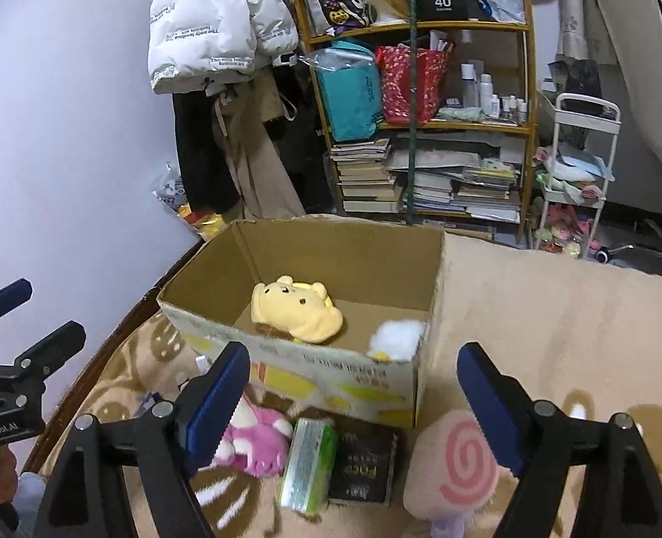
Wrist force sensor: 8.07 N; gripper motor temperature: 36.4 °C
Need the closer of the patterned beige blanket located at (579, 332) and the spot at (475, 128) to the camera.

patterned beige blanket located at (579, 332)

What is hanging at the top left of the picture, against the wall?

It is a puffy white jacket, hanging with some other clothes.

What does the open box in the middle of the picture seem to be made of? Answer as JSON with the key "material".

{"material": "cardboard"}

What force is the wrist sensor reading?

The wrist force sensor is reading 8.07 N.

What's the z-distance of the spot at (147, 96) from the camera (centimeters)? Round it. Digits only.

89

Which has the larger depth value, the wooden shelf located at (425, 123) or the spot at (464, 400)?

wooden shelf located at (425, 123)

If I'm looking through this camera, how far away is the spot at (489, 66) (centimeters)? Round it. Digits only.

78

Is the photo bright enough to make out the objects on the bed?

Yes, the lighting is bright enough to see the objects on the bed clearly.

